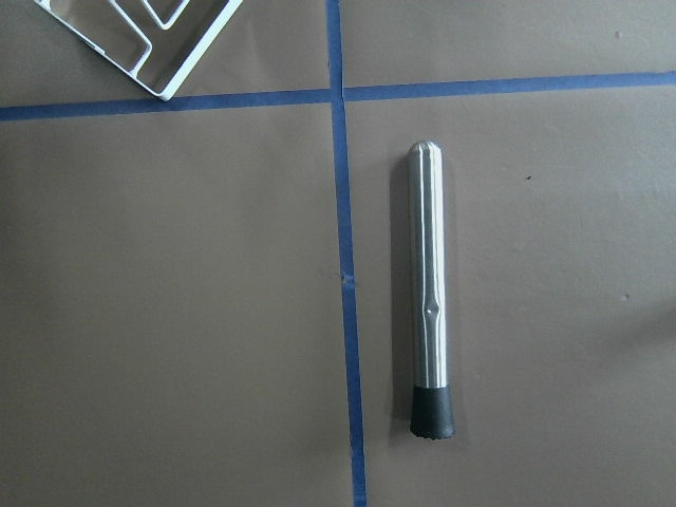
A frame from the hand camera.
Q1. What's the depth of the spot at (x=3, y=93) in this frame (inches)? Format: JSON
A1. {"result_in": 13.7}

Q2. In this picture, how far from the camera is the spot at (x=320, y=488) (inches)? Format: JSON
A2. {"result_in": 14.5}

Q3. 23 inches: is the spot at (x=310, y=193) farther than that from the camera? Format: JSON
A3. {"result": false}

Q4. How far away from the viewer does the spot at (x=335, y=231) sit (inches)? Format: JSON
A4. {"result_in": 14.1}

Q5. Guess how far the spot at (x=468, y=324) is from the lens. Give it in inches. Format: JSON
A5. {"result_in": 14.3}

Q6. Camera-to-spot at (x=90, y=339) range (inches)? Format: JSON
A6. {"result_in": 14.1}

Q7. Camera-to-spot at (x=62, y=157) range (inches)? Format: JSON
A7. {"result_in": 13.9}

